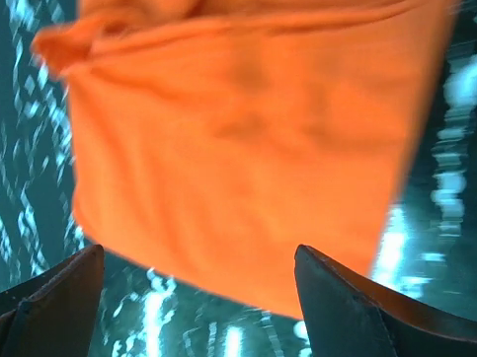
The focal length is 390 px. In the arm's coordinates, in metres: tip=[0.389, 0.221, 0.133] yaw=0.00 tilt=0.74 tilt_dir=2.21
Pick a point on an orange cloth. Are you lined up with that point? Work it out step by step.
Orange cloth: pixel (250, 99)
Where the gripper would land if lowered straight down: (278, 193)
Error right in the image ≈ -0.019 m
Error up in the image ≈ 0.054 m
Image right, in the arm's axes = (cos(yaw), sin(yaw)) = (cos(0.00), sin(0.00)) = (1.000, 0.000)
Image up, in the arm's axes = (-sin(yaw), cos(yaw)) = (0.000, 1.000)
Move = error right · image right + error up · image up = -0.019 · (1.000, 0.000) + 0.054 · (0.000, 1.000) = (-0.019, 0.054) m
Target = tip + move = (0.389, 0.221) + (-0.019, 0.054) = (0.370, 0.275) m
Distance to move = √((-0.019)² + 0.054²) = 0.057 m
Lined up (within 0.02 m)? 0.057 ≥ 0.02, so no
